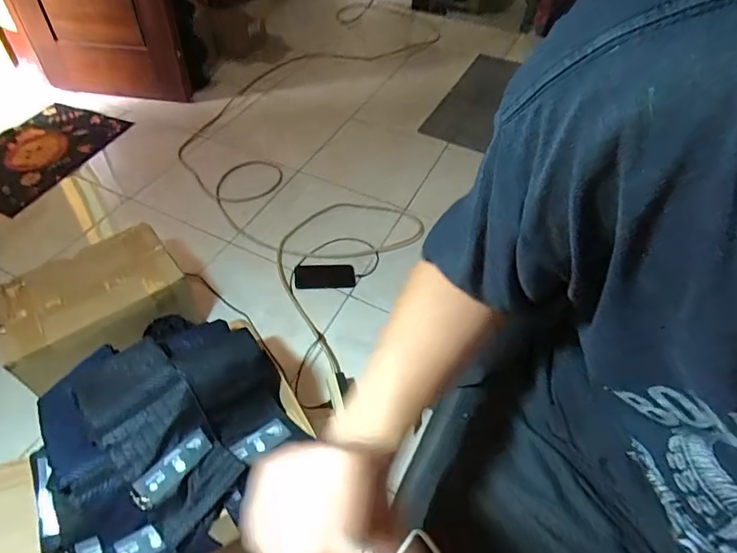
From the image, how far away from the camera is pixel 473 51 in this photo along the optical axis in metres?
2.31

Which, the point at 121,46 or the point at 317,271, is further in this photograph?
the point at 121,46

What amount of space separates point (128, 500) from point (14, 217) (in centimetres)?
117.0

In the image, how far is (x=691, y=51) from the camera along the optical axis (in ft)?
0.54

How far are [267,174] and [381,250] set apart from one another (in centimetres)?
47.6

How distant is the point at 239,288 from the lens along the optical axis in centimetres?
114.7

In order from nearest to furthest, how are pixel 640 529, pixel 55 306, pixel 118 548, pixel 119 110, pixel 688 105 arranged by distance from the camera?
pixel 688 105 < pixel 640 529 < pixel 118 548 < pixel 55 306 < pixel 119 110

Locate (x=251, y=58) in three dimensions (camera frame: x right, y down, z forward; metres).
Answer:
(-0.531, -0.985, 1.952)

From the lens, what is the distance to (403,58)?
79.70 inches

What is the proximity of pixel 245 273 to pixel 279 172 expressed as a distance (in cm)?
42.8

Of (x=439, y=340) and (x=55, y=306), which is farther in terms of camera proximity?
(x=55, y=306)

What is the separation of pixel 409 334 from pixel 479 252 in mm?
94

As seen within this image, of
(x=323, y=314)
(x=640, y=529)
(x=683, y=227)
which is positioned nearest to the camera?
(x=683, y=227)

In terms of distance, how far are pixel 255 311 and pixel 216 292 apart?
130 millimetres

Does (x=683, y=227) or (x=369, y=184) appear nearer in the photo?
(x=683, y=227)

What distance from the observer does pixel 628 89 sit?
179 millimetres

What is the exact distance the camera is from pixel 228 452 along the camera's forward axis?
658 mm

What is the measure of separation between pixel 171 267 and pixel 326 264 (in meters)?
0.44

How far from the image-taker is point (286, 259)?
4.014ft

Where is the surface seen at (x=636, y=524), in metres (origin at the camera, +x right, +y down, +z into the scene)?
(0.204, 0.191, 0.364)

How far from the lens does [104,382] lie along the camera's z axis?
633 millimetres

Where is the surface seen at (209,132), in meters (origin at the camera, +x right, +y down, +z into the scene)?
(-0.578, -0.522, 1.552)

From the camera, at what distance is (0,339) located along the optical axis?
0.78m
